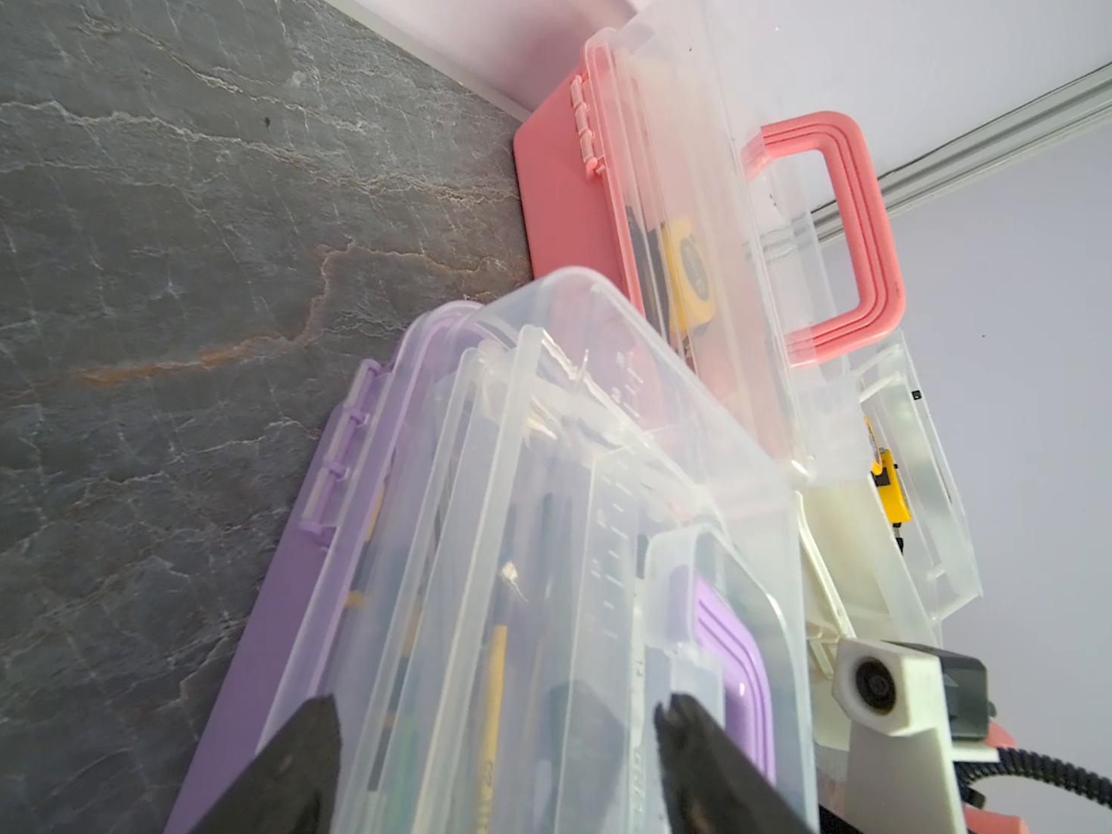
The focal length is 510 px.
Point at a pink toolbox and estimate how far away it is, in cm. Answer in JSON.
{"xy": [549, 212], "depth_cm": 30.2}
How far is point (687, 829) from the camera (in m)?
0.083
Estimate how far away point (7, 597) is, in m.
0.135
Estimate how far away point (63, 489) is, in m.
0.148
